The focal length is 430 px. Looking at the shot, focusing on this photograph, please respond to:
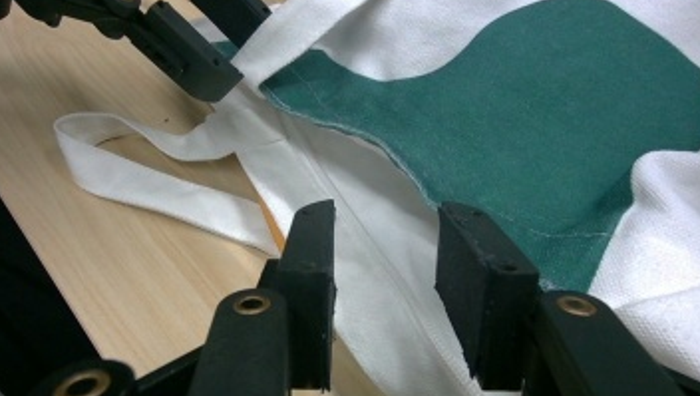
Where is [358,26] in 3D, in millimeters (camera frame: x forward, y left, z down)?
(210, -4, -82)

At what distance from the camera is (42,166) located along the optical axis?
0.237 m

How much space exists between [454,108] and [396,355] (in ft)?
0.351

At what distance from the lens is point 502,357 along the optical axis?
7.7cm

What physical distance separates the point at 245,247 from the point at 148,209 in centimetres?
5.6

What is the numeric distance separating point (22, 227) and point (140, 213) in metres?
0.056

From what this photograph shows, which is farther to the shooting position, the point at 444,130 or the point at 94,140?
the point at 94,140

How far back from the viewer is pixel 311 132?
224mm

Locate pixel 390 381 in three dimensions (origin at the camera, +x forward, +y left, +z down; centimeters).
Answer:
(14.6, -1.4, 6.3)

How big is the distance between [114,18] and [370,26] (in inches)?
4.34

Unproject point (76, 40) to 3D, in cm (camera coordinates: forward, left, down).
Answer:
(31.5, 19.9, -11.4)

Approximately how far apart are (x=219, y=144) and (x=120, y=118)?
0.190 ft

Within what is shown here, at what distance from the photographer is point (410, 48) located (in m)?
0.205

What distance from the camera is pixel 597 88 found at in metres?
0.187

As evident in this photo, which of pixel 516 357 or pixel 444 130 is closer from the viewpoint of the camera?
pixel 516 357

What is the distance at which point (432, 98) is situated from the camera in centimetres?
19.5

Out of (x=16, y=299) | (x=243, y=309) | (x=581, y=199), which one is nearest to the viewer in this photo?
(x=243, y=309)

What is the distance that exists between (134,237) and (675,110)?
25.0 centimetres

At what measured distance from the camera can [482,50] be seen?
20.2 cm

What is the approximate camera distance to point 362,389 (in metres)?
0.168

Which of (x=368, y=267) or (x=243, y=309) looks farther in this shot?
(x=368, y=267)

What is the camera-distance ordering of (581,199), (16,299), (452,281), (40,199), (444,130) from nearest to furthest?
(452,281) < (581,199) < (444,130) < (40,199) < (16,299)

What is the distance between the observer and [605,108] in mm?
183
